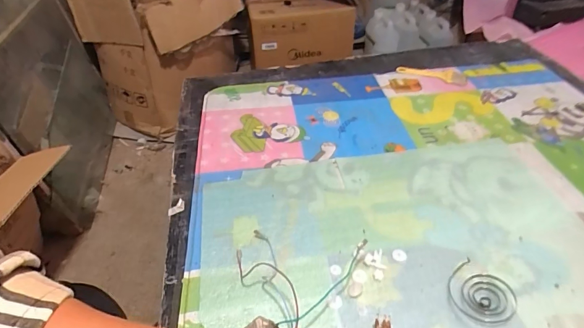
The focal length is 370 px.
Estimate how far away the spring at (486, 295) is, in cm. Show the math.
Endpoints: (450, 275), (512, 317)
Real size ≈ 10.0 cm
Size in the image = √((512 - 450)² + (317 - 275)²) = 75 px
Depth = focal length × real size / size in the image = 370 × 10.0 / 75 = 49.3 cm
